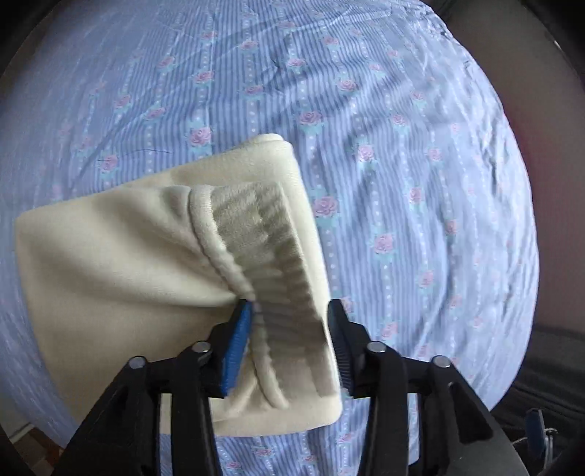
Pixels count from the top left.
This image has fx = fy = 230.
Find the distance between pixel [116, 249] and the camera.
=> I'd say 10.9 centimeters.
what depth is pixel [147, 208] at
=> About 11.1 centimeters from the camera.
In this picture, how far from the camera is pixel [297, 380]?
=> 12.6 centimeters from the camera.
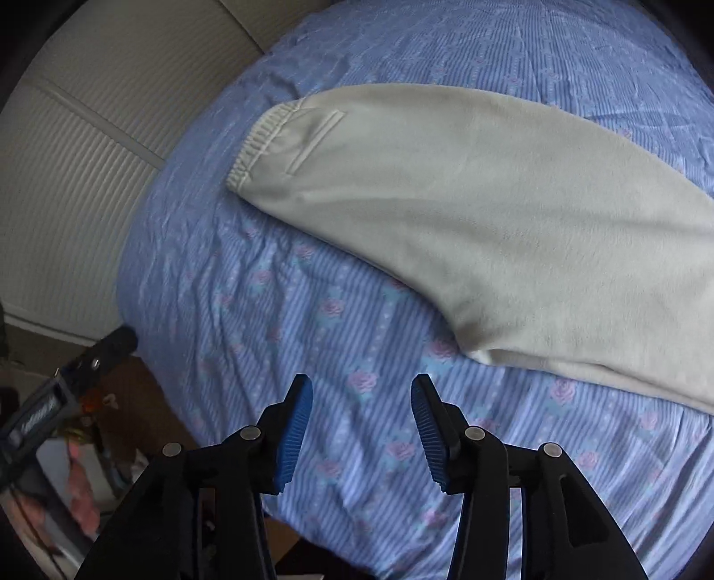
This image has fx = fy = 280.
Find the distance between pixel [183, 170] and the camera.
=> I'd say 47.8 centimeters.
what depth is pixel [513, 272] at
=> About 18.3 centimeters from the camera.
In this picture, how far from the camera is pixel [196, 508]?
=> 5.0 centimeters from the camera.
